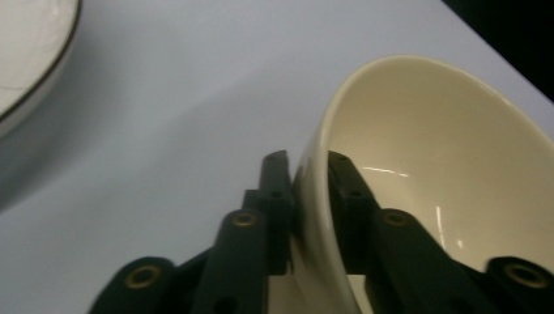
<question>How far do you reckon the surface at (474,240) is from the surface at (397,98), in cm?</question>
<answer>6.8 cm.</answer>
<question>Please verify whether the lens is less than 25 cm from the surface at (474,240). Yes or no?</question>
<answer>Yes.</answer>
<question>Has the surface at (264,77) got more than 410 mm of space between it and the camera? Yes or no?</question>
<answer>No.</answer>
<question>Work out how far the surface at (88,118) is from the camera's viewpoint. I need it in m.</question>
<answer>0.121 m.</answer>
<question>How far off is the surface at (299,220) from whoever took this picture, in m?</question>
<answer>0.080 m.</answer>
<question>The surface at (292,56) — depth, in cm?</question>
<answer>17.9 cm.</answer>
